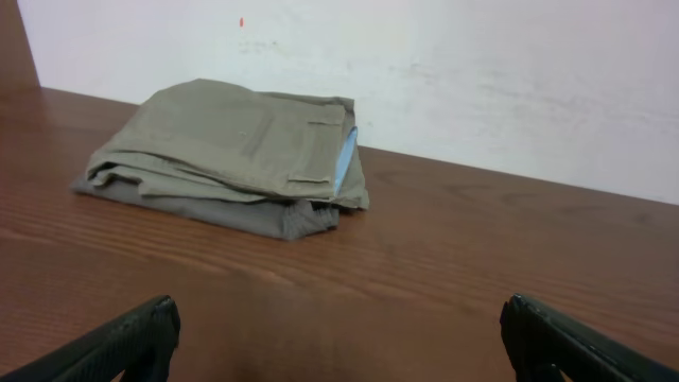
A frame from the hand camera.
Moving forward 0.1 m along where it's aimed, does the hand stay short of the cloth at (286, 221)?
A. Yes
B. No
A
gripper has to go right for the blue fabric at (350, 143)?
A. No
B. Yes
B
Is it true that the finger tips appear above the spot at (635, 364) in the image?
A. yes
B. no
A
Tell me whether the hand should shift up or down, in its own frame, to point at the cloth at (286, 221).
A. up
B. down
B
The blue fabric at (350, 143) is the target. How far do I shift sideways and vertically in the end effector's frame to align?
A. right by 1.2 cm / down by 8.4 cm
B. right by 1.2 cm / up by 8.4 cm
A
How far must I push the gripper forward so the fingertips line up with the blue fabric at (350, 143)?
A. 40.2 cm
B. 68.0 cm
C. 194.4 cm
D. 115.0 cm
A
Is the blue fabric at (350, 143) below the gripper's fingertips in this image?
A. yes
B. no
B
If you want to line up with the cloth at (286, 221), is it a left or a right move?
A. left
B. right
A
